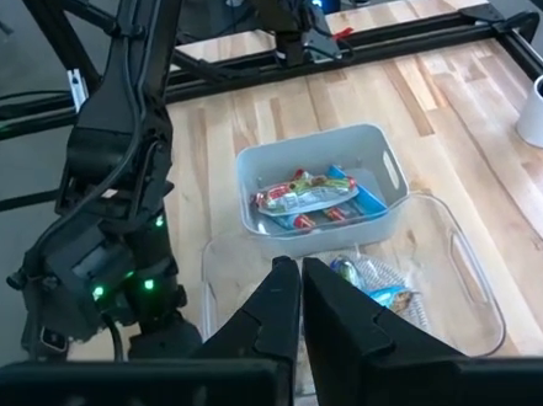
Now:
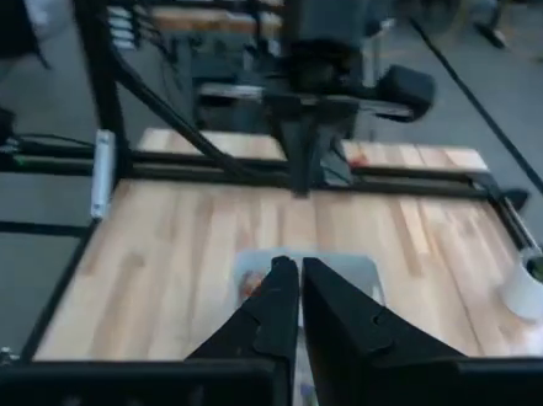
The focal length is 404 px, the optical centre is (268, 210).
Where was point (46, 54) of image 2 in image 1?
[0, 17]
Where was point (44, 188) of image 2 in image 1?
[47, 155]
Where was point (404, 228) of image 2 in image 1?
[406, 89]
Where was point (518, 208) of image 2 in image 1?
[528, 34]
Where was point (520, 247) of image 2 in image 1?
[533, 76]
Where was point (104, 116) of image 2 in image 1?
[63, 55]
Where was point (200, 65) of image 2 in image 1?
moved
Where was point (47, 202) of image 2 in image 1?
[54, 167]
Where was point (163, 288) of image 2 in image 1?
[176, 210]
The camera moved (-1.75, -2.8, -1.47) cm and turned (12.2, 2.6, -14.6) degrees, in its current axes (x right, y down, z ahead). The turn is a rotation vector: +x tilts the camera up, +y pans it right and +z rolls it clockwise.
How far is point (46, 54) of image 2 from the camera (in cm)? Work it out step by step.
In image 1: (0, 17)
Lens distortion: small
Corrected for the turn = (0, 17) rotated by (-12.2, -2.6, 14.6) degrees = (43, 52)
Disparity in x = 43 - 46 = -3 px, too small to triangulate
Estimated depth ≈ 321.3 cm
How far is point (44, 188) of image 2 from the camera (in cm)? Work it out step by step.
In image 1: (47, 155)
Lens distortion: small
Corrected for the turn = (47, 155) rotated by (-12.2, -2.6, 14.6) degrees = (38, 184)
Disparity in x = 38 - 44 = -6 px, too small to triangulate
Estimated depth ≈ 200.7 cm
